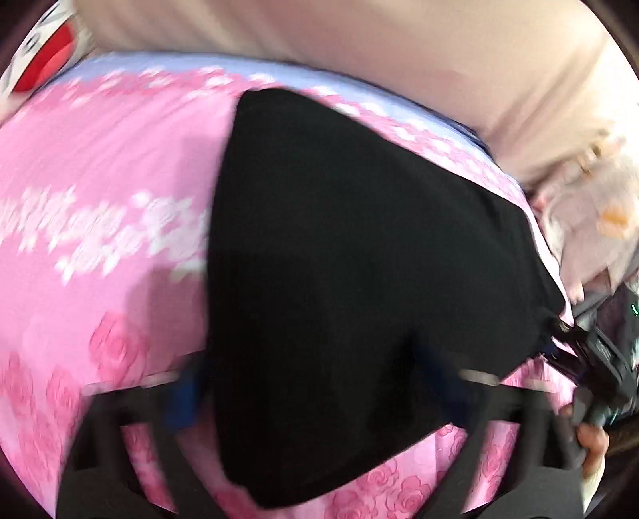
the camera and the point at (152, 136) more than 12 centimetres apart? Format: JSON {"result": true}
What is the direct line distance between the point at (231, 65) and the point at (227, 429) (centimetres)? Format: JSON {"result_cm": 46.7}
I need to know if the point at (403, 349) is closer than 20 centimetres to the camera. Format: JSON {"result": true}
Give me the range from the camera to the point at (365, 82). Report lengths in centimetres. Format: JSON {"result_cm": 38.4}
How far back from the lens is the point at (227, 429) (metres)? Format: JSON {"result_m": 0.078}
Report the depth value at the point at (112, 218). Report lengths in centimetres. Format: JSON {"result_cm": 11.9}
